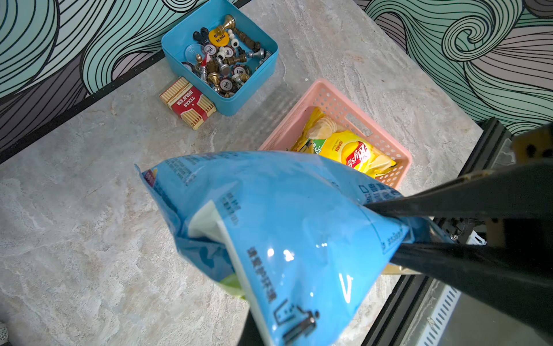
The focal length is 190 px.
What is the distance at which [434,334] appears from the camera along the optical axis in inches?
16.39

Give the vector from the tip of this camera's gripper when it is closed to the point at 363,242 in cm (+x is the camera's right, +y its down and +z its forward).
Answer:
(3.5, -2.6, -1.9)

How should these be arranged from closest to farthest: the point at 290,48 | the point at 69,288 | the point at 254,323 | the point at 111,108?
the point at 254,323 < the point at 69,288 < the point at 111,108 < the point at 290,48

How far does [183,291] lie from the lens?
354 mm

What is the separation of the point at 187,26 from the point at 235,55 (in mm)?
110

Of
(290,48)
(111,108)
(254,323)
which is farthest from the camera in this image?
(290,48)

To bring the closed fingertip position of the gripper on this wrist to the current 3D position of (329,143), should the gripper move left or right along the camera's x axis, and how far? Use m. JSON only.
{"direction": "right", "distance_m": 0.114}

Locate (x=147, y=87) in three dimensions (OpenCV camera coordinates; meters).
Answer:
(-0.273, -0.180, 0.420)

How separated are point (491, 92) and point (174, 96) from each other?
856mm

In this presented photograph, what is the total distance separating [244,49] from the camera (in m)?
0.48

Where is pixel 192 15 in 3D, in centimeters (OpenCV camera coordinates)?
(-17.2, -32.1, 41.4)

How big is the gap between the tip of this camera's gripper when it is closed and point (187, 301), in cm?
34.0

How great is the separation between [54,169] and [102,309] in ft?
0.83

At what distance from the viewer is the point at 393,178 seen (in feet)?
1.33

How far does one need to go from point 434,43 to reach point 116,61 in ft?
2.77

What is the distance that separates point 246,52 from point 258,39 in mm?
40

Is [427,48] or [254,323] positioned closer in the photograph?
[254,323]

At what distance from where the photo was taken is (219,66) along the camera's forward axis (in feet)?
1.46

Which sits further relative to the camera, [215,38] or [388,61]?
[388,61]

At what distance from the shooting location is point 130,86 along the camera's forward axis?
414mm

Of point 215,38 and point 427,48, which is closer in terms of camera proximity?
point 215,38

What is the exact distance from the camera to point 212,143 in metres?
0.42

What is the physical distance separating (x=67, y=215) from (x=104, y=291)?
143 millimetres

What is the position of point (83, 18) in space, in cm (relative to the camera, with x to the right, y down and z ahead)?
(-32.4, -25.3, 33.2)

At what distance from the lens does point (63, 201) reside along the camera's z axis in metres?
0.35

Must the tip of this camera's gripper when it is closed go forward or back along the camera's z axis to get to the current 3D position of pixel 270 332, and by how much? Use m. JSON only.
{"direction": "back", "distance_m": 0.039}

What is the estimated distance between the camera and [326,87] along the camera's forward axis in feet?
1.34
